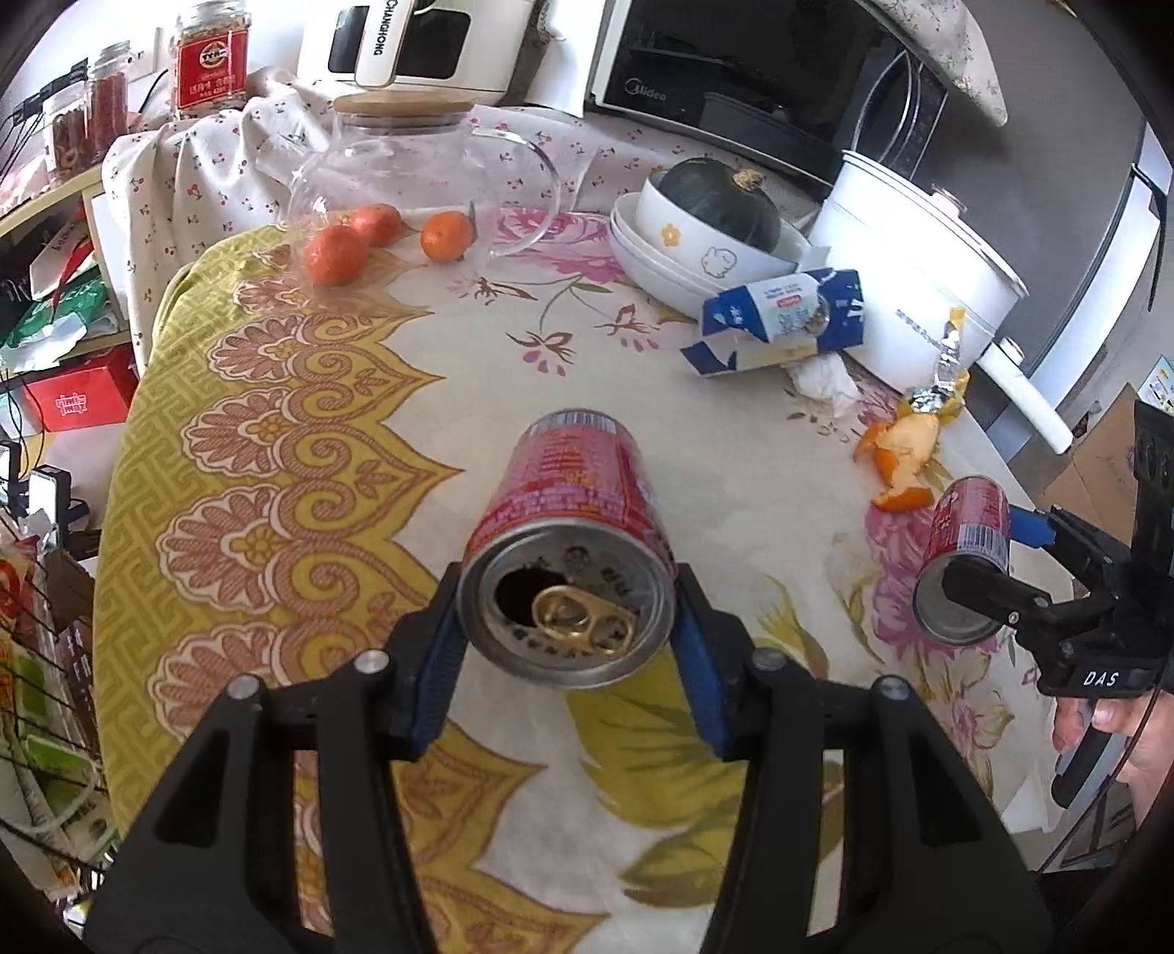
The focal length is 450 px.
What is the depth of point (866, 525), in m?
0.224
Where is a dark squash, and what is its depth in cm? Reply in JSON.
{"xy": [715, 194], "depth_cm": 25.5}
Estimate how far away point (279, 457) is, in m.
0.165
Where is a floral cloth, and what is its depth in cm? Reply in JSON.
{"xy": [315, 452], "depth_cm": 17.2}
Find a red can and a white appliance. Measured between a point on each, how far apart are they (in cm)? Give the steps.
Red can: pixel (569, 528), depth: about 9.1 cm
White appliance: pixel (923, 263), depth: about 24.9 cm
Difference in the image plane: about 33.1 cm
Depth difference = 24.9 - 9.1 = 15.8 cm
Straight-line distance = sqrt(difference in the image plane^2 + depth difference^2) = sqrt(33.1^2 + 15.8^2) = 36.7 cm
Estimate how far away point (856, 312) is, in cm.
25.2
